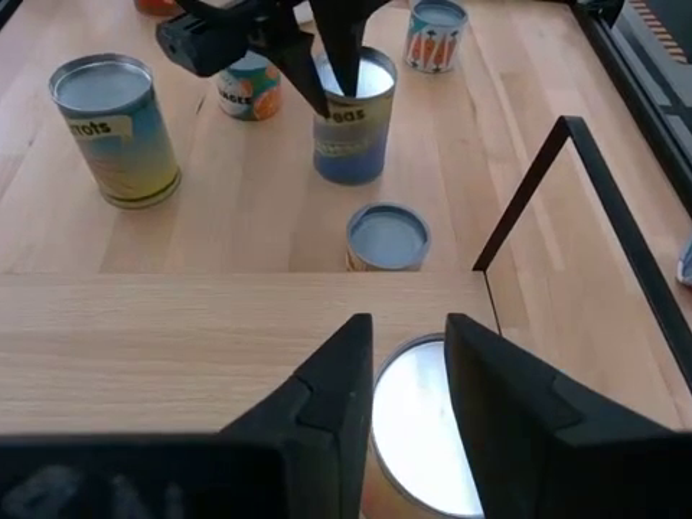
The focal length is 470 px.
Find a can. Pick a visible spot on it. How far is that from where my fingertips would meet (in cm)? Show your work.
Where the fingertips would meet: at (412, 336), depth ≈ 10.9 cm
Can: at (101, 88), depth ≈ 32.8 cm
Forward = object depth − fingertip depth = 32.8 − 10.9 = 21.9 cm
Right of the fingertips ≈ -19.8 cm
Down from the fingertips ≈ -13.8 cm
Straight-line distance = √(forward² + right² + down²) = √(21.9² + (-19.8)² + (-13.8)²) = 32.6 cm
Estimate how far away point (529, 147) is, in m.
0.48
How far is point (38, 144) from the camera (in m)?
0.42
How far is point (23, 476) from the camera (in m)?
0.03
